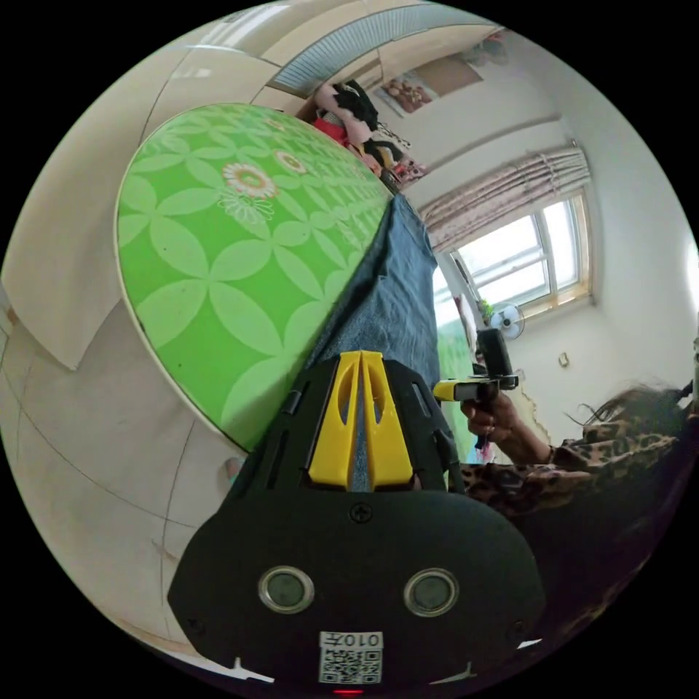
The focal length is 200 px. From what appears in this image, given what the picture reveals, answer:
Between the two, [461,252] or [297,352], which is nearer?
[297,352]

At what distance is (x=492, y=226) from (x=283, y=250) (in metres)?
2.677

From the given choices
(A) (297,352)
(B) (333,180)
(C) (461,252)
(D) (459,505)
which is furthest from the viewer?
(C) (461,252)

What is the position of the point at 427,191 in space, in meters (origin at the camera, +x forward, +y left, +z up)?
(1.655, -0.804, 1.765)

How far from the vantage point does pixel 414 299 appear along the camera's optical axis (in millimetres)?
375

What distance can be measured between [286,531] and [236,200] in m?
0.247

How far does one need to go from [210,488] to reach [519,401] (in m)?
3.683

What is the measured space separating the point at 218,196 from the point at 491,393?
0.419 metres

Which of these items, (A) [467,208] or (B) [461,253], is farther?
(B) [461,253]

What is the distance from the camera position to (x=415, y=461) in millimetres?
66

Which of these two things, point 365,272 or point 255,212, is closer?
point 255,212

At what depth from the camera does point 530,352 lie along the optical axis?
8.760ft

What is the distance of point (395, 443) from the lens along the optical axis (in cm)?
7.2

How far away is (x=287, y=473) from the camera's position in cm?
6.2

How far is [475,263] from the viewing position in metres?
2.553

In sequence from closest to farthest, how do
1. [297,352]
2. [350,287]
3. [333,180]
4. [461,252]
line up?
1. [297,352]
2. [350,287]
3. [333,180]
4. [461,252]

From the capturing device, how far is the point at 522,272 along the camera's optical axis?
7.950 ft

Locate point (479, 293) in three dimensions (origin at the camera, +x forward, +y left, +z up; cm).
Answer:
(285.9, -207.4, 103.4)

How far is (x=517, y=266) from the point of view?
7.655ft

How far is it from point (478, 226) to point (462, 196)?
40.2 cm

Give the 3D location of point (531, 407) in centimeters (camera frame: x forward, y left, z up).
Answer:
(231.2, -269.4, -75.1)

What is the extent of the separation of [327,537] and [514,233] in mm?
3522

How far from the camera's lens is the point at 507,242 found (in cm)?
214.4
